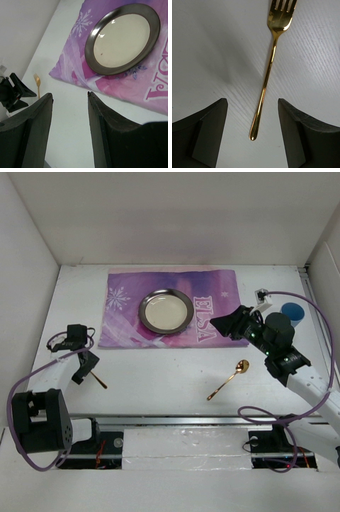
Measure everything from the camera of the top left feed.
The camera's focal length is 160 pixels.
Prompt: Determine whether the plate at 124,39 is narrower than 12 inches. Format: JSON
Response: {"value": true}

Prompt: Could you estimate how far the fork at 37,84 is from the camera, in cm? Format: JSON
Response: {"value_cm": 66.1}

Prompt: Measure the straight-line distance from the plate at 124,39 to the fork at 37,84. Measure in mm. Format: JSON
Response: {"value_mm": 400}

